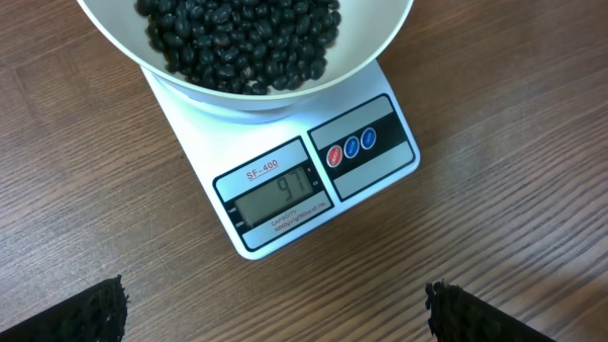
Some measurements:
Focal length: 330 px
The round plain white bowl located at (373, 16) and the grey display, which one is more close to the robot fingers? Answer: the grey display
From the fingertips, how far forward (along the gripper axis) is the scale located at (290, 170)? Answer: about 13.5 centimeters
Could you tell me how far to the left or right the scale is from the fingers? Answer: right: 0.4 centimeters
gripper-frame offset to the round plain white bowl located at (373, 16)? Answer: right: 4.9 centimeters / up: 7.5 centimeters / forward: 13.4 centimeters
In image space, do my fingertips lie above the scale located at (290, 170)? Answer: no
